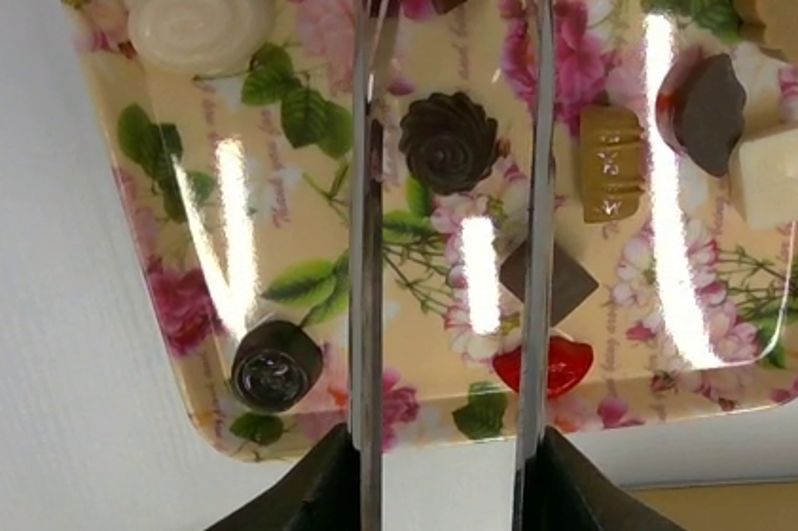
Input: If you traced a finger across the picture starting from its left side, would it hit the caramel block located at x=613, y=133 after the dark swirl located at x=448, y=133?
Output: yes
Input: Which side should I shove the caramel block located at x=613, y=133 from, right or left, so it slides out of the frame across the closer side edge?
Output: left
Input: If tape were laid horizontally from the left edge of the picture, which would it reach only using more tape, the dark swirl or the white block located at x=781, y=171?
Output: the white block
